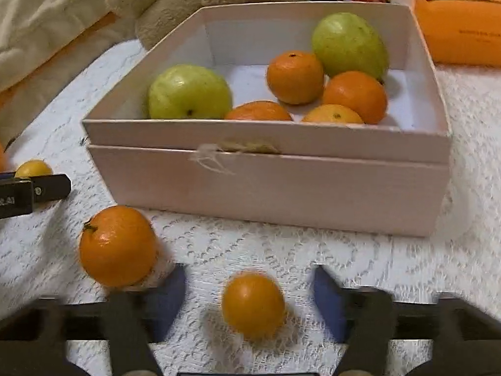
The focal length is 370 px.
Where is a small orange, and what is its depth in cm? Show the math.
Pixel: (254, 304)
Endpoints: (233, 332), (274, 279)
Size in the image = sqrt((274 - 233)^2 + (332 - 279)^2) = 67 px
Physical size: about 2.6 cm
Depth = focal length * physical size / size in the image = 370 * 2.6 / 67 = 14.4 cm
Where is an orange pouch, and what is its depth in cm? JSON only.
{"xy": [475, 23], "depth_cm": 27.4}
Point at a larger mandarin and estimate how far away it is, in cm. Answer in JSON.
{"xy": [118, 245], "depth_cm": 17.8}
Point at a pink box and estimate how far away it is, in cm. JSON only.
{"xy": [268, 193], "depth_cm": 19.3}
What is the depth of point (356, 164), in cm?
16.5
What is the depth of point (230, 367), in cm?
15.4
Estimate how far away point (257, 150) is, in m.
0.175
